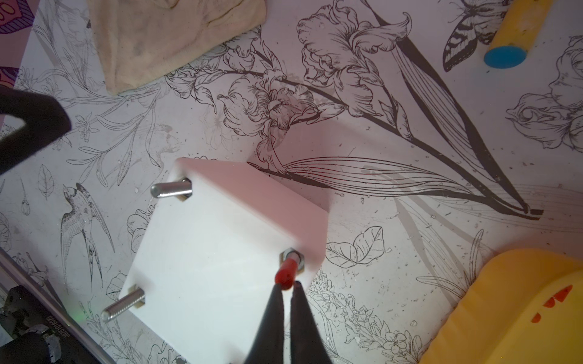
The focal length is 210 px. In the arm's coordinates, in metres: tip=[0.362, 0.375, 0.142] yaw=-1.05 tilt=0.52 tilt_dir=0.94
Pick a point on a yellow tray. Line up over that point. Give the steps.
Yellow tray: at (515, 321)
Going straight down, the gripper lands at: (294, 277)
Gap right in the picture: about 0.134 m
Gap up in the picture: about -0.033 m
Picture right, in the arm's axes = (cos(yaw), sin(yaw)) = (cos(-1.05), sin(-1.05)) = (0.498, -0.867)
Picture up, in the arm's axes = (-sin(yaw), cos(yaw)) = (0.867, 0.498)
Move = gap right * picture right + gap up * picture up = 0.134 * (0.498, -0.867) + (-0.033) * (0.867, 0.498) = (0.038, -0.133) m
Goal = tip + move = (0.362, 0.375) + (0.038, -0.133) = (0.400, 0.242) m
Distance to move = sqrt(0.038^2 + (-0.133)^2) = 0.138 m
Already lined up (within 0.02 m)? 0.138 >= 0.02, so no
